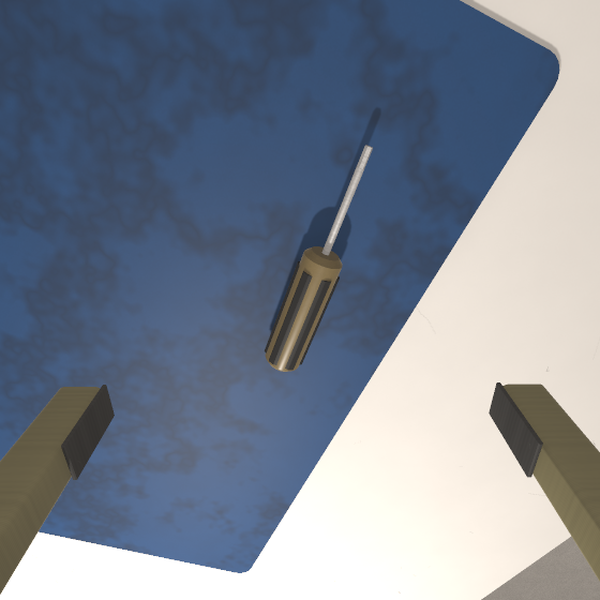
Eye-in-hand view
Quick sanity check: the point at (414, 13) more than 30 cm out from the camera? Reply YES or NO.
NO
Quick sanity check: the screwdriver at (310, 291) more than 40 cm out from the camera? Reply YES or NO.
NO
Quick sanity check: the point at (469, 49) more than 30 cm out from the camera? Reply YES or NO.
NO
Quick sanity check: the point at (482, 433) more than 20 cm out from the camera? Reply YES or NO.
YES
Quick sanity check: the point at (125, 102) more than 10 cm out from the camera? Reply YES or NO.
YES
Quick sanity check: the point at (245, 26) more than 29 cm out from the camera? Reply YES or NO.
NO
